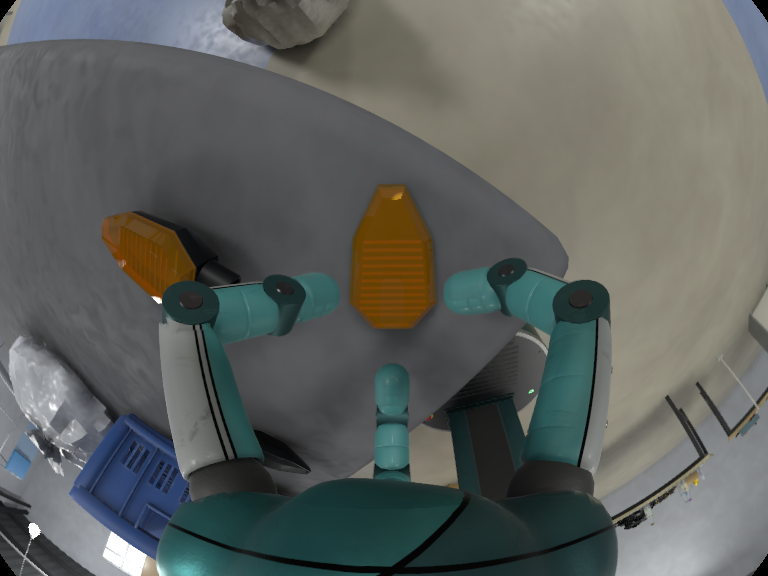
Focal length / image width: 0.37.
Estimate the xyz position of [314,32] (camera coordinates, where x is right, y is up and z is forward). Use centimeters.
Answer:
(-17.0, 62.5, 47.3)

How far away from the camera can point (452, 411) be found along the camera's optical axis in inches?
34.95

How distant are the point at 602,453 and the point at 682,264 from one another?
2.14 metres

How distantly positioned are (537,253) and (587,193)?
0.91 metres

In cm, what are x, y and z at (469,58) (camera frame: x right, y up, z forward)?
(23.6, 63.3, 57.0)

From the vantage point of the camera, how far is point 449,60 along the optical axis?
579 millimetres

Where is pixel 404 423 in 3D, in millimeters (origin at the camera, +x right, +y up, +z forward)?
(11, -72, 137)

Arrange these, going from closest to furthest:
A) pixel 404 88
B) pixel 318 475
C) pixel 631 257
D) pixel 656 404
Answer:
pixel 318 475
pixel 404 88
pixel 631 257
pixel 656 404

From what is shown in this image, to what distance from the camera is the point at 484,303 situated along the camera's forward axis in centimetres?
10.5

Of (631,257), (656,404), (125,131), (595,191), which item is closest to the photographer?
(125,131)

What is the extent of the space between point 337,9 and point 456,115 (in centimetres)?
43.8

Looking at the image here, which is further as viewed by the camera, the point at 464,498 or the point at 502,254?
the point at 502,254

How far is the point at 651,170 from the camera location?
2.159ft

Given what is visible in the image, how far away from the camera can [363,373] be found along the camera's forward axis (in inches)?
7.11

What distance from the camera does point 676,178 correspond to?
2.126 ft

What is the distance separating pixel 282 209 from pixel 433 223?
0.07 metres

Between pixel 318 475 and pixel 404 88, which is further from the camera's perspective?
pixel 404 88

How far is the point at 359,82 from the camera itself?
62.2 cm

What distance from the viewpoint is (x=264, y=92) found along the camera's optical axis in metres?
0.10

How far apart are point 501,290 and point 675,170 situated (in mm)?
1364

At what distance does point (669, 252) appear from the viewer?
0.82 meters

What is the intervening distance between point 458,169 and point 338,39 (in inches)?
30.45

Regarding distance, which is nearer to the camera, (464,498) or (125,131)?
(464,498)
